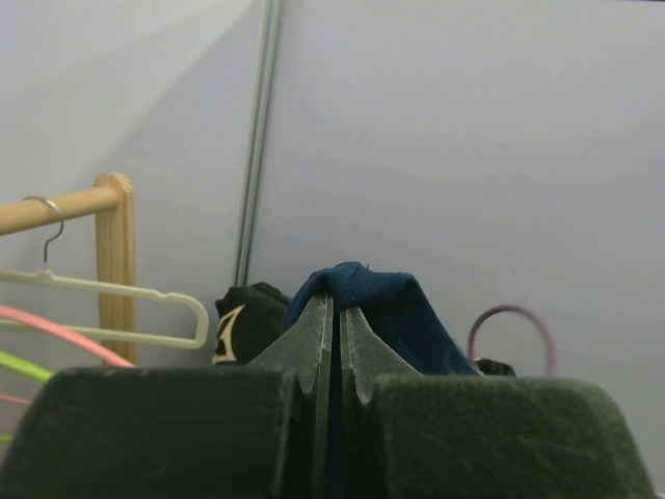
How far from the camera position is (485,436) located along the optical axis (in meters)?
0.031

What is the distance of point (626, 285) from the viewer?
0.631 m

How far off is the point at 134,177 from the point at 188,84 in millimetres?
189

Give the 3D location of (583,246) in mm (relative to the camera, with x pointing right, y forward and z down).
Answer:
(394, 648, -10)

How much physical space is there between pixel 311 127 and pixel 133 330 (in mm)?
510

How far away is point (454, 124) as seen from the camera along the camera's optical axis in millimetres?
701

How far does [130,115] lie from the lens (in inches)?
25.16

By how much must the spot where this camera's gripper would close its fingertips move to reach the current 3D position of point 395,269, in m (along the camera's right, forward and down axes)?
(0.113, 0.660, 0.014)

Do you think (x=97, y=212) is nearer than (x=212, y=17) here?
Yes

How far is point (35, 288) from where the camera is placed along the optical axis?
0.597 metres

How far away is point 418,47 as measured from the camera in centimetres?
70.1

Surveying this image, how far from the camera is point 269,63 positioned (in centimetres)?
82.8

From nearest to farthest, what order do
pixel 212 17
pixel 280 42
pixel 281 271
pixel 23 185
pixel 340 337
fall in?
1. pixel 340 337
2. pixel 23 185
3. pixel 212 17
4. pixel 280 42
5. pixel 281 271

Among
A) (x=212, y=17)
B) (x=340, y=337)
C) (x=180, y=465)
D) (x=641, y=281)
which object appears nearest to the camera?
(x=180, y=465)

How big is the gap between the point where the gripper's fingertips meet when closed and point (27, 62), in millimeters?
587

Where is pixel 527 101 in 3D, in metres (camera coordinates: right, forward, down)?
(0.301, 0.643, -0.242)

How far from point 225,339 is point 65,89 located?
0.473 metres

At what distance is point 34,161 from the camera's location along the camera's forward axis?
0.545m

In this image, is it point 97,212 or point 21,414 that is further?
point 21,414

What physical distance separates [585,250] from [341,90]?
0.517 m

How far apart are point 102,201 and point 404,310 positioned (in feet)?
1.423

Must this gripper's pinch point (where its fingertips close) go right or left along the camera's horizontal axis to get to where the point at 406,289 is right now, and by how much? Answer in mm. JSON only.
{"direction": "right", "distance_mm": 25}

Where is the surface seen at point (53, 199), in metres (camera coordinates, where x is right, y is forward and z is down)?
(-0.288, 0.404, -0.055)

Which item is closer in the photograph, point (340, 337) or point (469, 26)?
point (340, 337)

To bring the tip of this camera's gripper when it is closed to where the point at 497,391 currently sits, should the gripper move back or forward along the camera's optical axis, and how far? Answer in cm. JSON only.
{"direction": "back", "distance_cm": 11.6}

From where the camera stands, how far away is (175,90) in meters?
0.692

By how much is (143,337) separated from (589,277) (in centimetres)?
66.2
